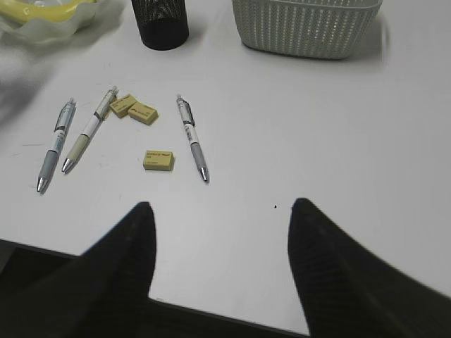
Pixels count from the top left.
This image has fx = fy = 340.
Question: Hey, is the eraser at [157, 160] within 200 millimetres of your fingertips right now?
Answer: no

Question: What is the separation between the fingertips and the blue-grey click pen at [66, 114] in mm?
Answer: 380 millimetres

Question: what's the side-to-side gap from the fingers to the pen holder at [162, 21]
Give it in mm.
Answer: left by 77 millimetres

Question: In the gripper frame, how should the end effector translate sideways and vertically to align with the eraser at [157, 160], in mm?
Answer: left by 69 millimetres and down by 89 millimetres

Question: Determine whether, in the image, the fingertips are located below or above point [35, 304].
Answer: above

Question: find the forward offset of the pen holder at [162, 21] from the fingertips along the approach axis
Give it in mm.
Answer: 417 millimetres

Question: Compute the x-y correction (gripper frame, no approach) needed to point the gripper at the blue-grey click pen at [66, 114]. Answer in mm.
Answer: left by 191 millimetres and down by 59 millimetres

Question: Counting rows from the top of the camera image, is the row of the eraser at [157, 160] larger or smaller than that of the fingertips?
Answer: smaller

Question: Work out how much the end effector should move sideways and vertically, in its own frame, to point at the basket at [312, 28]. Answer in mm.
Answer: right by 121 millimetres and up by 38 millimetres

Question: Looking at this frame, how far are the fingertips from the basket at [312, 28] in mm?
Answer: 393 millimetres

